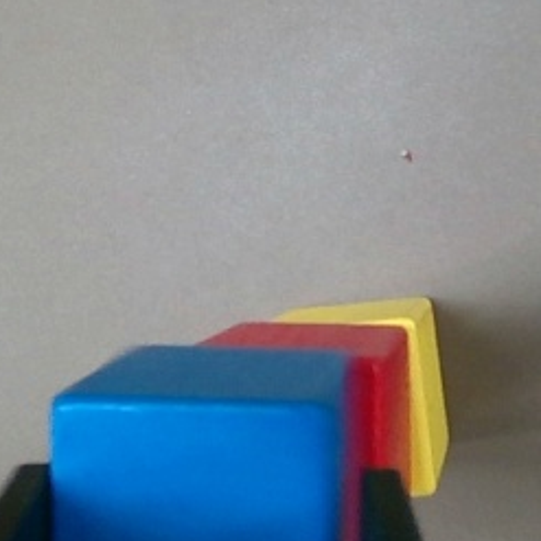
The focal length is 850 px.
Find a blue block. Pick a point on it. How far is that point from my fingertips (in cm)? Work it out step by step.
Where the fingertips would meet: pixel (214, 513), depth: about 16.4 cm
Blue block: pixel (198, 518), depth: about 13.9 cm
Forward = object depth - fingertip depth = 13.9 - 16.4 = -2.5 cm
Right of the fingertips: about -0.1 cm
Down from the fingertips: about -0.8 cm
Total distance = sqrt(forward^2 + right^2 + down^2) = sqrt((-2.5)^2 + (-0.1)^2 + (-0.8)^2) = 2.6 cm
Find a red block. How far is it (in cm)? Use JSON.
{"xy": [380, 382], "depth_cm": 17.5}
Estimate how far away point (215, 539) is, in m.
0.139
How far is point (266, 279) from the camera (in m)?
0.293
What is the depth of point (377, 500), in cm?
14.3
